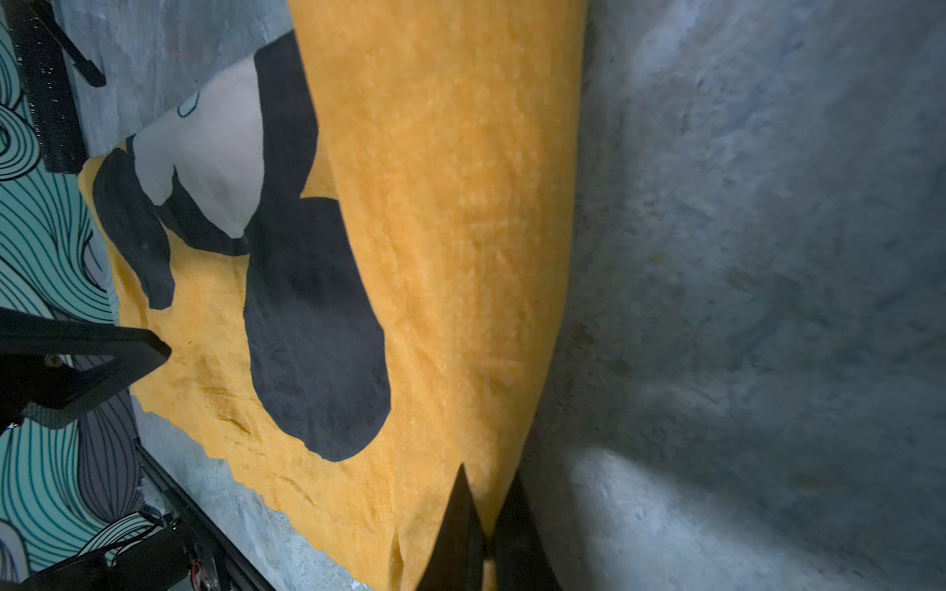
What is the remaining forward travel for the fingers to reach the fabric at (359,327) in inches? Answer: 2.1 in
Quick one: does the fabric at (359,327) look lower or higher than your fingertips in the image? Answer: higher
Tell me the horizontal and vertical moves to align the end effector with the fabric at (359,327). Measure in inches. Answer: 1.9 in to the left, 0.6 in up
